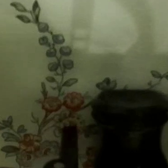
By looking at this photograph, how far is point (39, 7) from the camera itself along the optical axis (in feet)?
0.488

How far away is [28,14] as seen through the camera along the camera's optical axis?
0.149m

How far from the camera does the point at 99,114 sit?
6.17 inches

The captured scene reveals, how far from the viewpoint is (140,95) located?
15.9 cm

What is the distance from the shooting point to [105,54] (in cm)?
16.0

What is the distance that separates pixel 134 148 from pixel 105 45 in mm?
50

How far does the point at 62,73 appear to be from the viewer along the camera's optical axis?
15.9cm

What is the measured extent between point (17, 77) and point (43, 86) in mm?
14

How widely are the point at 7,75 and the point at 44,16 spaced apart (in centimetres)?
3.3

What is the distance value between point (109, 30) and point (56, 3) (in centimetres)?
2.7

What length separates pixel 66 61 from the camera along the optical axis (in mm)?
158

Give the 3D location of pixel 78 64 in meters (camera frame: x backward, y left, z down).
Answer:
(-0.159, 0.003, -0.009)

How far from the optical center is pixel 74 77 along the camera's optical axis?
161 mm

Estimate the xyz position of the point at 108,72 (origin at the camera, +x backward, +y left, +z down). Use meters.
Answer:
(-0.163, -0.012, -0.005)
